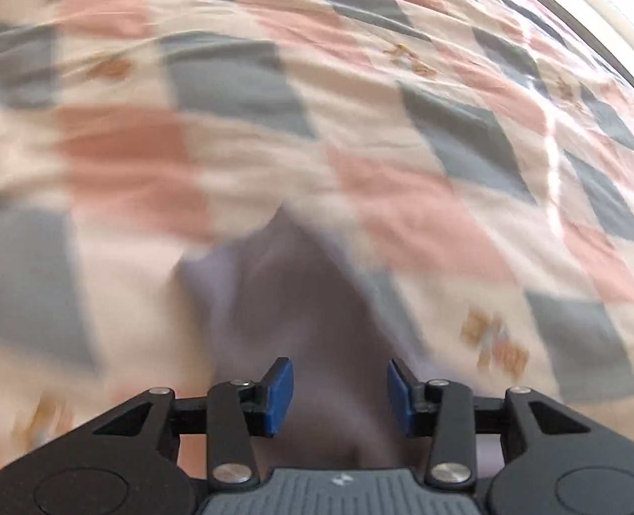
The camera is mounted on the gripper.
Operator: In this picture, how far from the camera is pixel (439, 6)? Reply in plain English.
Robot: The depth of pixel (439, 6) is 49.9 cm.
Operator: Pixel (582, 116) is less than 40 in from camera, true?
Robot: yes
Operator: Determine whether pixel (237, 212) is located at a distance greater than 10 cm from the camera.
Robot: yes
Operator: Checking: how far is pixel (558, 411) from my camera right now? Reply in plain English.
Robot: The depth of pixel (558, 411) is 7.1 cm.
